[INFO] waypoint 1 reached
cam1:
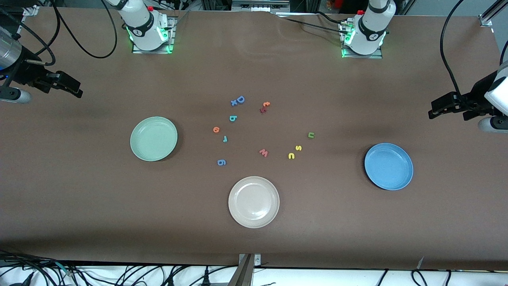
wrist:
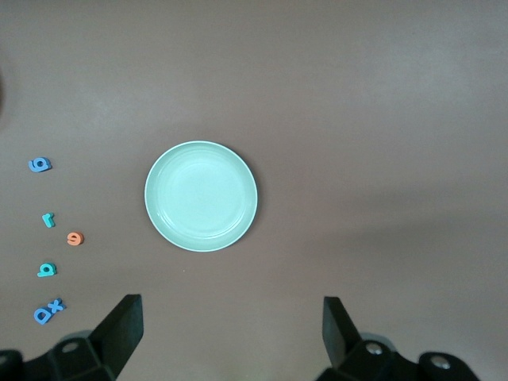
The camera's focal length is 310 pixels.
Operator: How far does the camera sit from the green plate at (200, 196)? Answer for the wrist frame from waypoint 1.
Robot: 56.1cm.
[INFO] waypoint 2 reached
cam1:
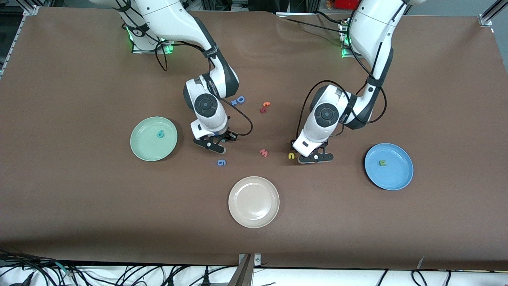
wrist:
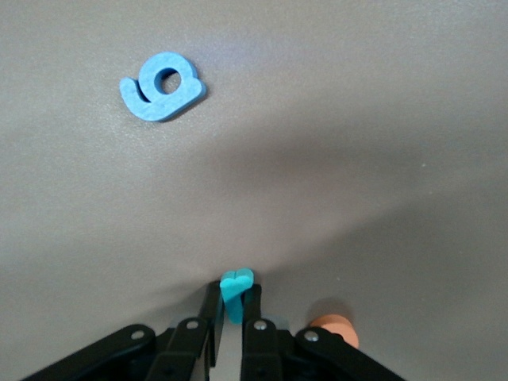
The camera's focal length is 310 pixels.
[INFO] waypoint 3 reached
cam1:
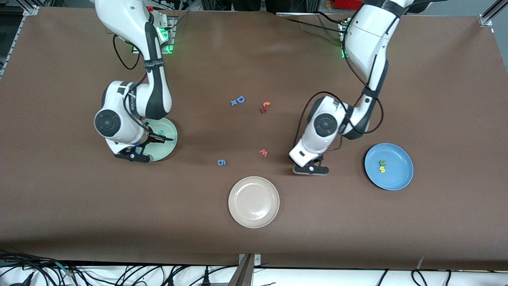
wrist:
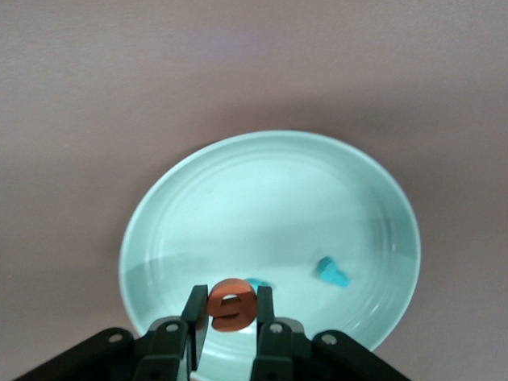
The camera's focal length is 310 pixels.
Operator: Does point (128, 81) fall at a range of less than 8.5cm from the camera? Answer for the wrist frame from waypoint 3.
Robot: No.
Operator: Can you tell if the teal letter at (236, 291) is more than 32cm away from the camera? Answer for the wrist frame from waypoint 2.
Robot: No.
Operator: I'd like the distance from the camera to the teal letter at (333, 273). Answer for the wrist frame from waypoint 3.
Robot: 22.9cm.
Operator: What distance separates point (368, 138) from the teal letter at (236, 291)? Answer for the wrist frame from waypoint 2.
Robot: 9.6cm.
